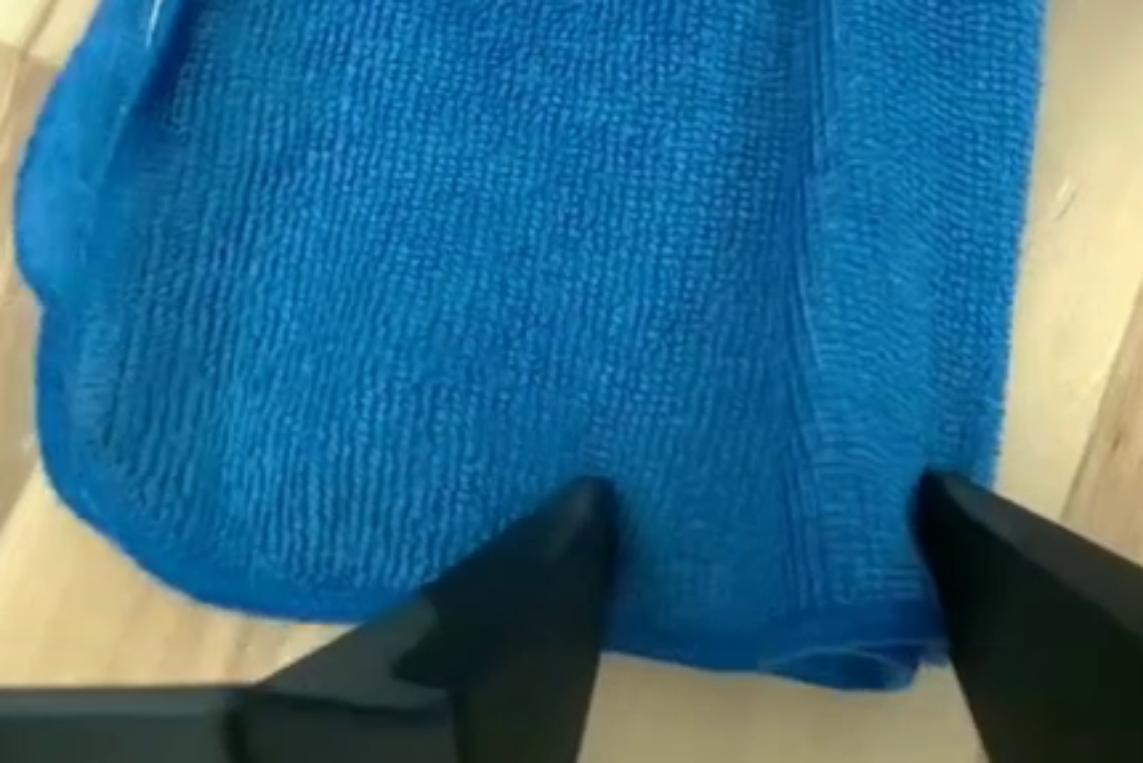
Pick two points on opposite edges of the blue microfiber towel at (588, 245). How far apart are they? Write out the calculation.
Real size ~ 12.7 cm
Edges: (22, 184), (1011, 292)
Size in pixels = sqrt((1011 - 22)**2 + (292 - 184)**2) = 995 px
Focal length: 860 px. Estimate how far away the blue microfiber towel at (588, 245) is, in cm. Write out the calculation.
Depth = focal length * real size / size in pixels = 860 * 12.7 / 995 = 11.0 cm
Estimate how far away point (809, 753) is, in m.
0.11
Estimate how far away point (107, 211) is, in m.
0.11
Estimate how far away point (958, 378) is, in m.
0.11
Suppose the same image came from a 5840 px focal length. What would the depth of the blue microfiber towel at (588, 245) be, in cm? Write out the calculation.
Depth = focal length * real size / size in pixels = 5840 * 12.7 / 995 = 74.5 cm
